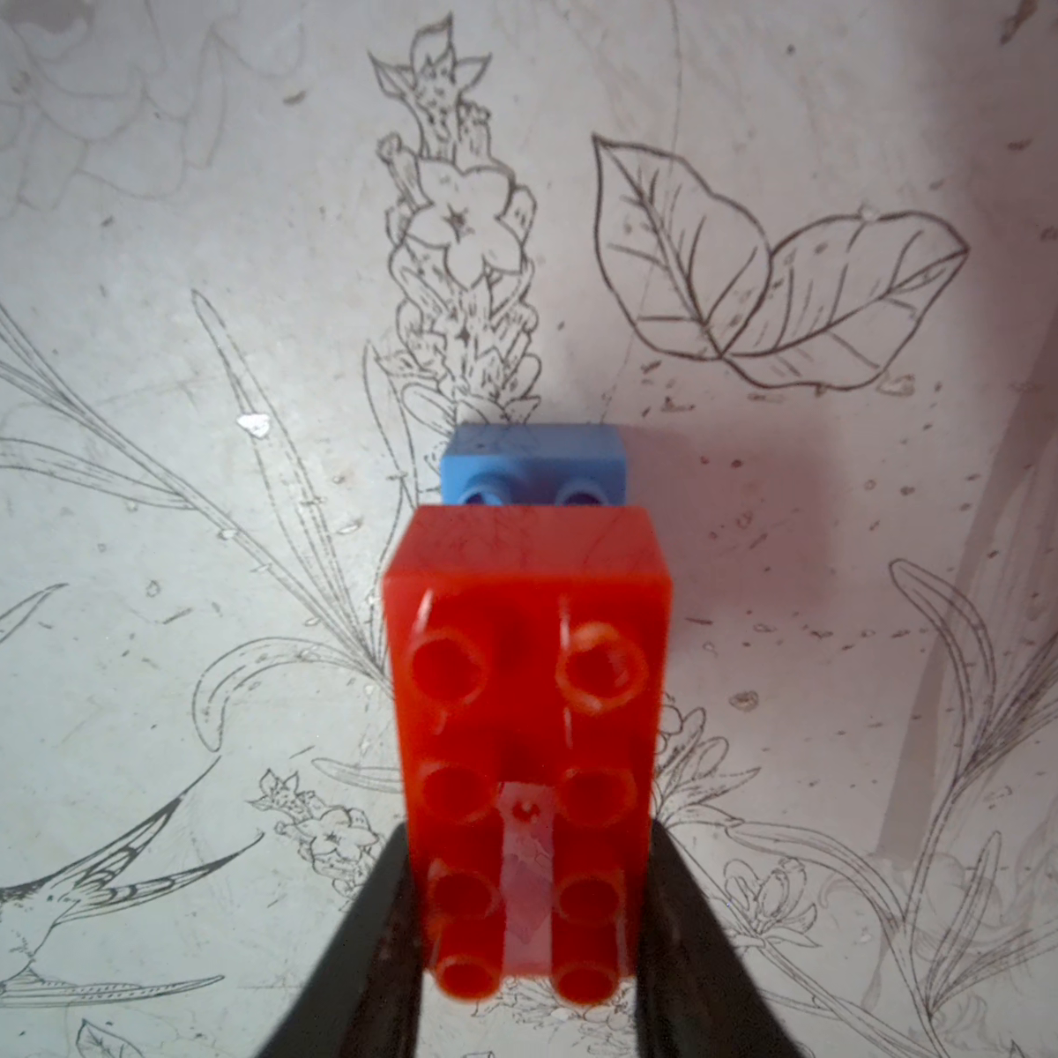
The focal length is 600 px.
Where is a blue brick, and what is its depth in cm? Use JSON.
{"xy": [502, 465], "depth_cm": 10.6}
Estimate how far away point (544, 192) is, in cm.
10.1
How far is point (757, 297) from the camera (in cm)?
10.6
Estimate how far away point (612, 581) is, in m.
0.063
